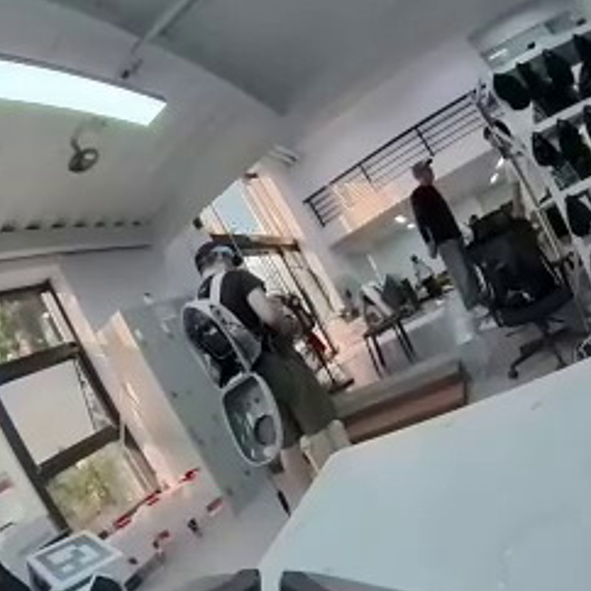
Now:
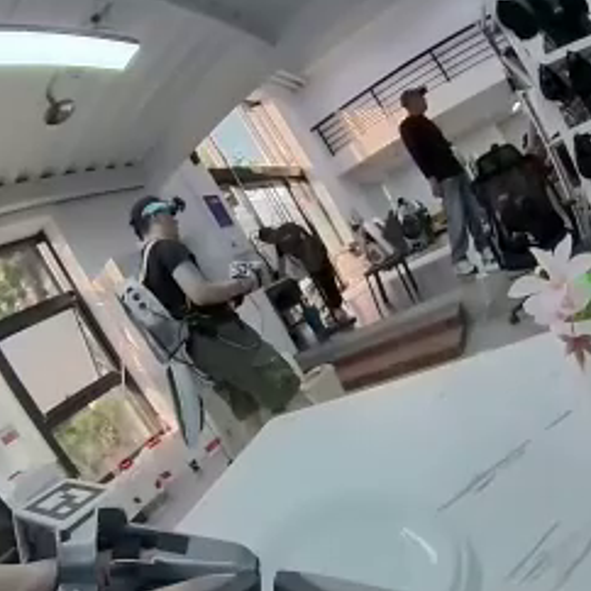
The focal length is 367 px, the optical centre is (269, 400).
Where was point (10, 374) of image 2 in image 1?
[6, 421]
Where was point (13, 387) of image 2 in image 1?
[8, 434]
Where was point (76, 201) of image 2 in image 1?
[84, 254]
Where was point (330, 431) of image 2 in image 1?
[420, 452]
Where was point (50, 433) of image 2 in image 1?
[42, 486]
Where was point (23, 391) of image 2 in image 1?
[17, 440]
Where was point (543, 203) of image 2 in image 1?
[535, 262]
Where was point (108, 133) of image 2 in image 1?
[121, 190]
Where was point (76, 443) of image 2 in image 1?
[65, 500]
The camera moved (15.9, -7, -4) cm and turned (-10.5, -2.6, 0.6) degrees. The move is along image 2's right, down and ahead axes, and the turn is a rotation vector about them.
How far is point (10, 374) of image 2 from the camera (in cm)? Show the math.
Same point in image 1: (6, 421)
Lens distortion: too large to triangulate
Depth by eye ≈ 255.8 cm
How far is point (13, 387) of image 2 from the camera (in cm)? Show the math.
Same point in image 1: (8, 434)
Lens distortion: too large to triangulate
Depth by eye ≈ 256.0 cm
